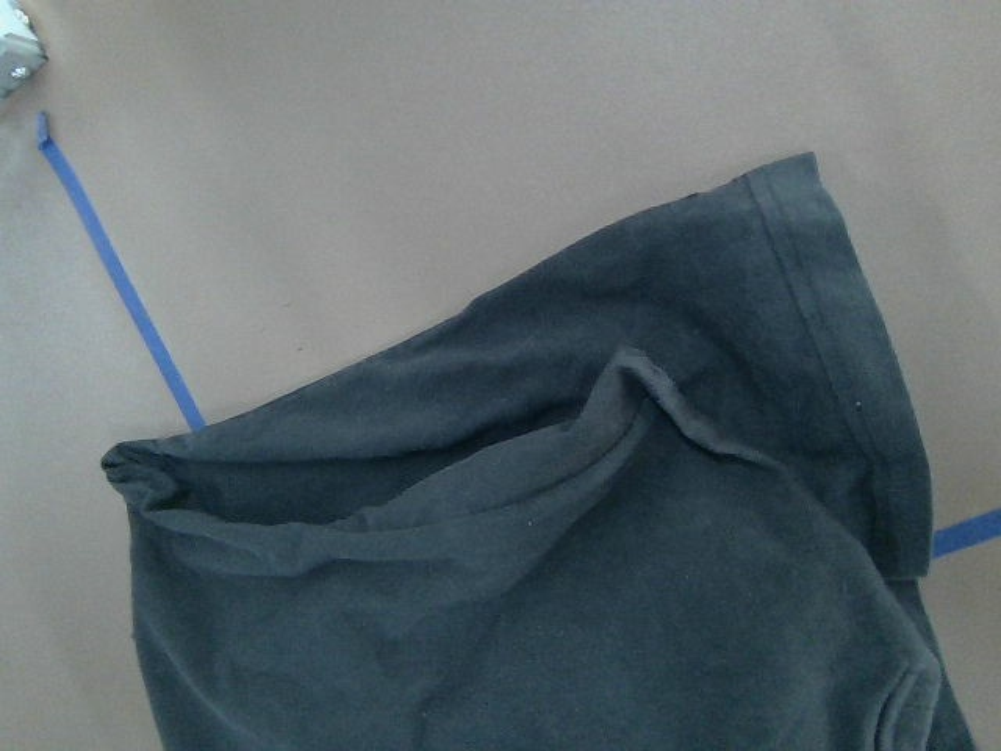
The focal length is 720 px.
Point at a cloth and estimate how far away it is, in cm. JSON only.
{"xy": [617, 509], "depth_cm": 29.8}
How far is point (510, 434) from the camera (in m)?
0.307
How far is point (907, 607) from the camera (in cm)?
27.3
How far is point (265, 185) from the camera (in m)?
0.332
